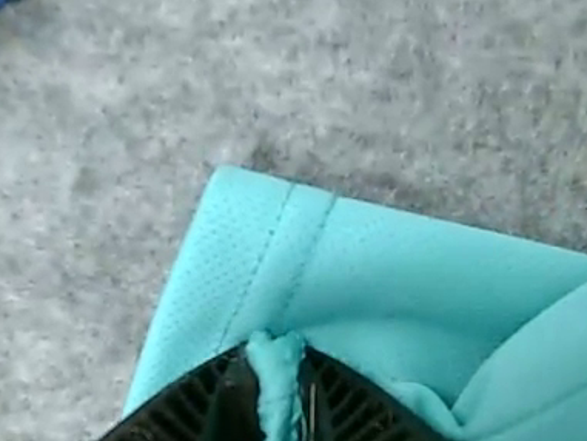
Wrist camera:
camera to the teal shirt at (x=490, y=352) distance pls
4.8 in

Find the distance between the teal shirt at (x=490, y=352) and the surface at (x=503, y=144).
1.4 in

How far back from the lens is the surface at (x=367, y=264)?
4.6 in

Please report the distance between the lens and the surface at (x=467, y=296).
4.6 in

